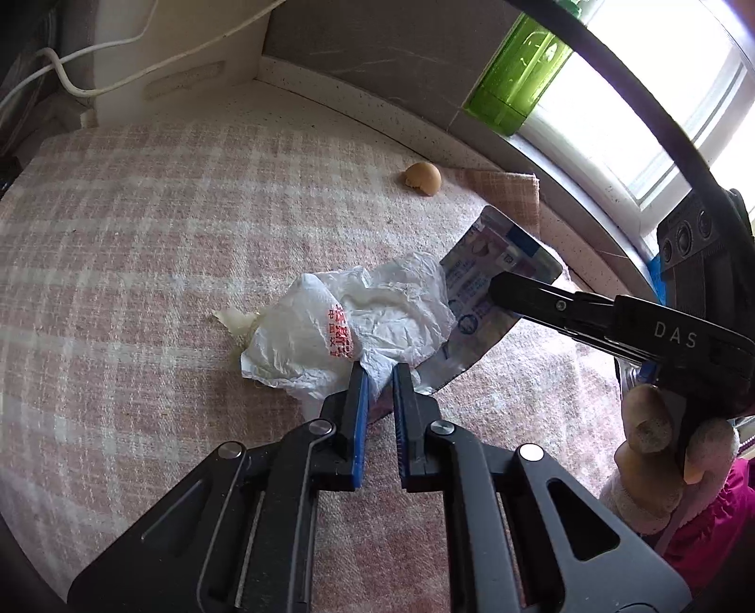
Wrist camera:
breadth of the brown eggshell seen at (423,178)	4.0 centimeters.
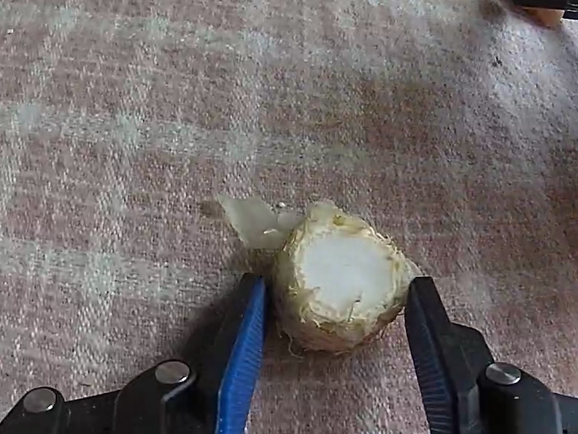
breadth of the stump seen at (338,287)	3.4 centimeters.
